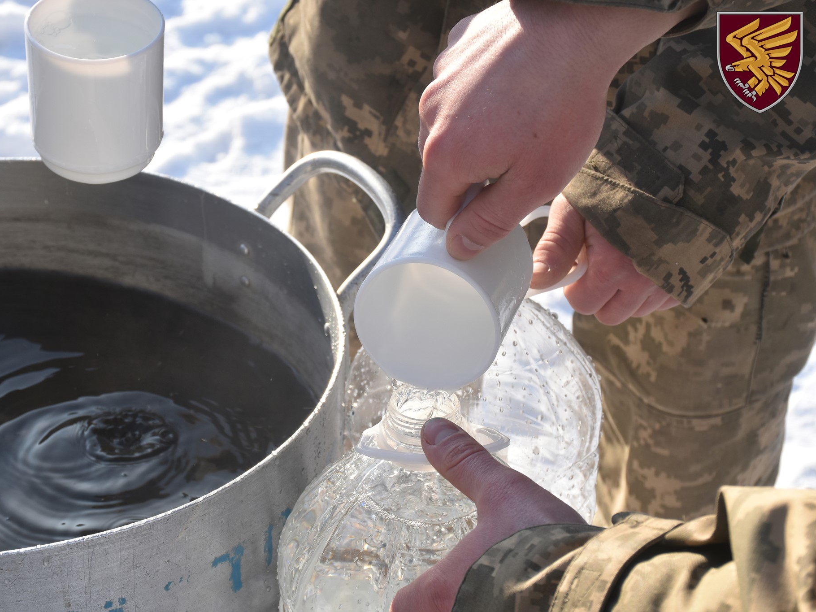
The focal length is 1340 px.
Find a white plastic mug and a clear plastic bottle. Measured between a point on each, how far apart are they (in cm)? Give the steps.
White plastic mug: pixel (444, 304), depth ~ 68.2 cm
Clear plastic bottle: pixel (519, 405), depth ~ 88.1 cm
Gap across the image ~ 9.1 cm
Depth gap = 88.1 - 68.2 = 19.9 cm
Total distance = sqrt(gap across the image**2 + depth gap**2) = sqrt(9.1**2 + 19.9**2) = 21.9 cm
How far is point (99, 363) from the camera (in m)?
0.857
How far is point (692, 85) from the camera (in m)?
0.762
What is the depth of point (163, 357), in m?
0.866
